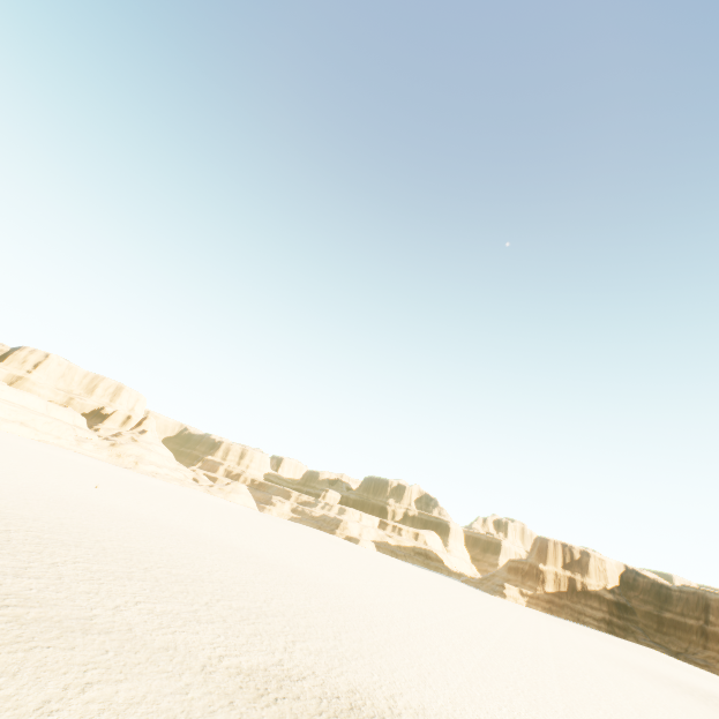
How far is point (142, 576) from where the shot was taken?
1427 cm

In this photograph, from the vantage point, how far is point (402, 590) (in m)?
37.2

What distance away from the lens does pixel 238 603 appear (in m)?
15.0

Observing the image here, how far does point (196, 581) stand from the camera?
16.1 m

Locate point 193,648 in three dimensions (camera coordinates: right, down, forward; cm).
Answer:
(-441, 768, 986)

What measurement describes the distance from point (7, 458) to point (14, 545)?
30.6m

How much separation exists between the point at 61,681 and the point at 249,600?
33.2 feet

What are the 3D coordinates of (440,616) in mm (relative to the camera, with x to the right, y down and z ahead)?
(6279, 20068, 28785)

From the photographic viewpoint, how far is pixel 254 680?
9252 mm

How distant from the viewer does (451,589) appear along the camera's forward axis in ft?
200

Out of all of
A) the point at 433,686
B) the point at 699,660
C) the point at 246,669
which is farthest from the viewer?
the point at 699,660

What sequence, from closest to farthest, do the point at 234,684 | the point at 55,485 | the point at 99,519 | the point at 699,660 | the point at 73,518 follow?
the point at 234,684 → the point at 73,518 → the point at 99,519 → the point at 55,485 → the point at 699,660

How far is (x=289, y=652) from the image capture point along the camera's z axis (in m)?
11.7

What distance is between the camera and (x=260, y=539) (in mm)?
39187

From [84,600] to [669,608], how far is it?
10456cm

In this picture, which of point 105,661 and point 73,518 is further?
point 73,518

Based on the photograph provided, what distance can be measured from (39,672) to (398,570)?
6357 centimetres

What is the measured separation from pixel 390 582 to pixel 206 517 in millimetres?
22048

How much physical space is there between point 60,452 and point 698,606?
12073cm

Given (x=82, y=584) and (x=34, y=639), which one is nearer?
(x=34, y=639)

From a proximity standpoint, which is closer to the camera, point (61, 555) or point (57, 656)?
point (57, 656)

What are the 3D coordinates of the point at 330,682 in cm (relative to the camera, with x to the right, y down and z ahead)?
(-82, 925, 1059)

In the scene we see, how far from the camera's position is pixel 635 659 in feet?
157
